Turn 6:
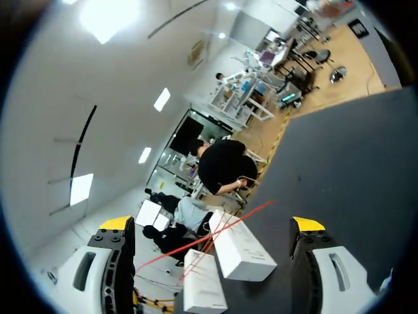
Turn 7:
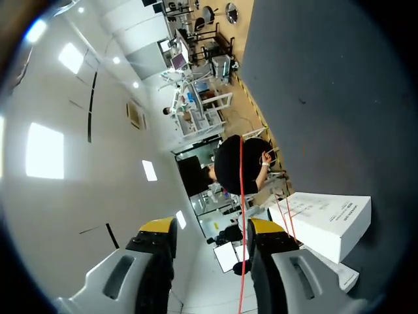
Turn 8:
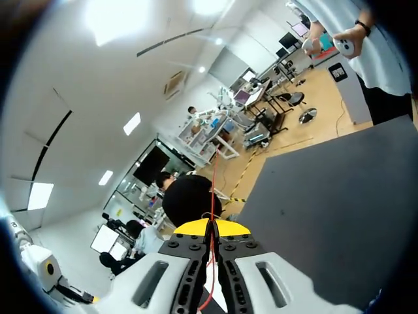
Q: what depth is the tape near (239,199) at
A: 1.96 m
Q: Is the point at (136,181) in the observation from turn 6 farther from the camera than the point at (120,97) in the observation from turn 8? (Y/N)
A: Y
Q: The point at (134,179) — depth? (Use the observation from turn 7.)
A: 2.66 m
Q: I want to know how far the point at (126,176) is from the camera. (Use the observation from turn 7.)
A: 2.41 m
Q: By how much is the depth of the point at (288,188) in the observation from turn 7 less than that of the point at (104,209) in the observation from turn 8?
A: 2.46 m
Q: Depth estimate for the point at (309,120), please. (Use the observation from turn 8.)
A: 1.66 m
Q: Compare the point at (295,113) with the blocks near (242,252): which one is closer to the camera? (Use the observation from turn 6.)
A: the blocks near (242,252)
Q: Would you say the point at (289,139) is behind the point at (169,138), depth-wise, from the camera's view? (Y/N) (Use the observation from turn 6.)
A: N
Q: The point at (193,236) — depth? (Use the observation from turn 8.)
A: 0.07 m
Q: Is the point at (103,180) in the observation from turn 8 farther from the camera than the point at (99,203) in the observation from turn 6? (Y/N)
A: Y
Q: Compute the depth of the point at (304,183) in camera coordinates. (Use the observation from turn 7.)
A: 0.32 m
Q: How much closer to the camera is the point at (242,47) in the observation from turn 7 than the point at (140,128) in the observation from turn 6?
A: 1.80 m
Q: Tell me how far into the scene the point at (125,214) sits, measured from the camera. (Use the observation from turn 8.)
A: 4.71 m
